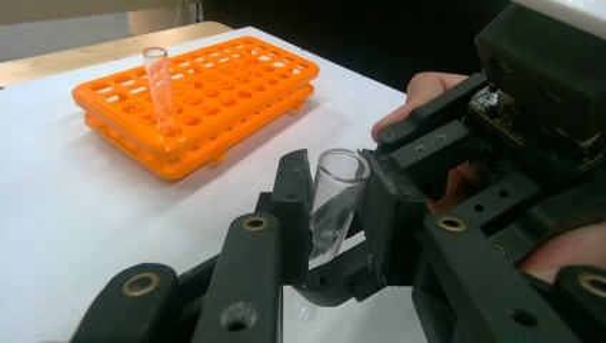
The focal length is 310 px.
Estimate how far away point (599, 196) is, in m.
0.095
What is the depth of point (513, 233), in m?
0.099
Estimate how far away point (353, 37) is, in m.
1.098
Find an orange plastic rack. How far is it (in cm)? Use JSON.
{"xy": [240, 80], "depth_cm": 33.8}
